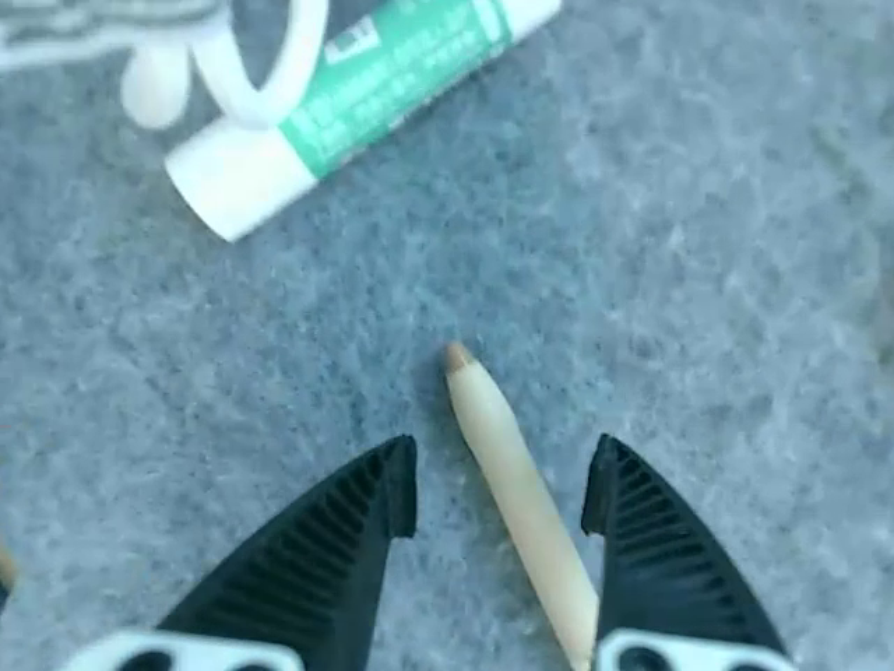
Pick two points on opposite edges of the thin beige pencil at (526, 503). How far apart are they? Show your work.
True size ~ 1.0 cm
Edge pixels: (501, 515), (547, 493)
Size in pixels = sqrt((547 - 501)**2 + (515 - 493)**2) = 51 px
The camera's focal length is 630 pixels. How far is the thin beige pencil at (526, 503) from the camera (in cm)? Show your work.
Distance from the camera = focal length * true size / size in pixels = 630 * 1.0 / 51 = 12.4 cm
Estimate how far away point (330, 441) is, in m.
0.130
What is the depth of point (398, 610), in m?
0.130
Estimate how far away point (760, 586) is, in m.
0.130
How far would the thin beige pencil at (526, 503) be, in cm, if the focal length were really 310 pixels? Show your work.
Distance from the camera = focal length * true size / size in pixels = 310 * 1.0 / 51 = 6.1 cm
